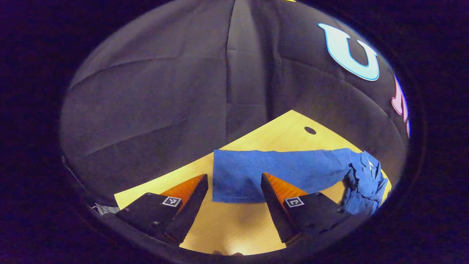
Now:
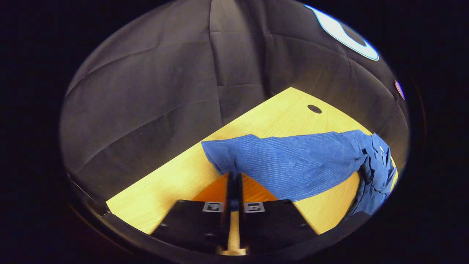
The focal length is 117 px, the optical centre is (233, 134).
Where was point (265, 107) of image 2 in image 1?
[268, 127]
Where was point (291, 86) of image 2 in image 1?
[292, 109]
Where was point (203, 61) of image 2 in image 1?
[217, 78]
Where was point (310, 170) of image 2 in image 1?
[302, 179]
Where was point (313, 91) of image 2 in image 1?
[311, 114]
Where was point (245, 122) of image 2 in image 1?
[251, 139]
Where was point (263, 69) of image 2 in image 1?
[269, 92]
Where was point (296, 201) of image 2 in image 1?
hidden
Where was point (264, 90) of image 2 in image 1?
[268, 112]
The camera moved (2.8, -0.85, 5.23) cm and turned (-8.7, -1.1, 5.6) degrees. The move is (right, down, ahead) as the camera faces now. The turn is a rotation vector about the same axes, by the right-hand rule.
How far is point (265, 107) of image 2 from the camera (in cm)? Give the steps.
Match in image 1: (268, 127)
Lens distortion: too large to triangulate
Depth ~ 32.2 cm
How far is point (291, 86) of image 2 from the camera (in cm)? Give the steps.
Match in image 1: (292, 109)
Lens distortion: too large to triangulate
Depth ~ 43.3 cm
